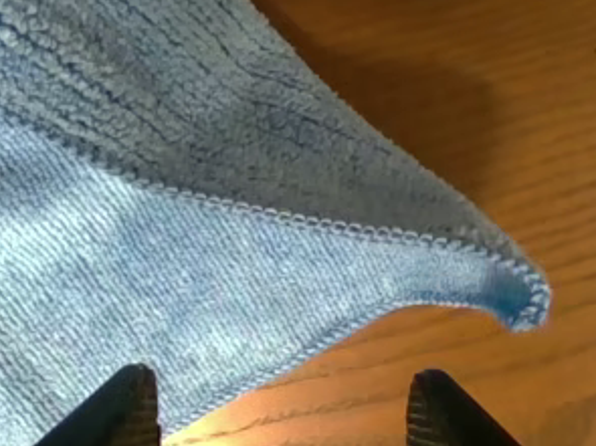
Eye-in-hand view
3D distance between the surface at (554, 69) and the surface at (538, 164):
3 centimeters
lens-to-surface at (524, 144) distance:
19 centimeters
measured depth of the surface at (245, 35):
15 centimeters
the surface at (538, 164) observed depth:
19 centimeters
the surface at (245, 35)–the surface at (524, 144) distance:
9 centimeters
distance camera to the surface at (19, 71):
14 centimeters
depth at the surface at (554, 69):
19 centimeters
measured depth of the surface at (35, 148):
16 centimeters
